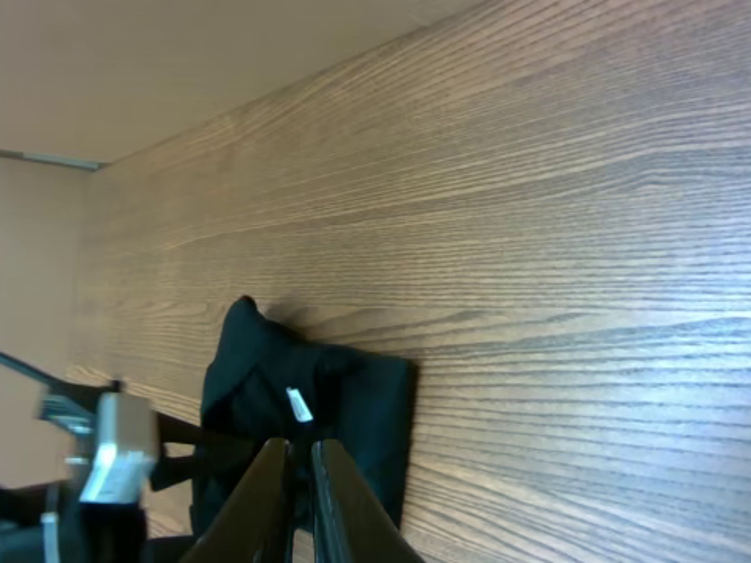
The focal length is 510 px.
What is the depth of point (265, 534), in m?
0.061
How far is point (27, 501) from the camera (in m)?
0.282
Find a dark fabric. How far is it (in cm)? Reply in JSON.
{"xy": [355, 383], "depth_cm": 42.0}
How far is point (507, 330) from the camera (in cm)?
37.2
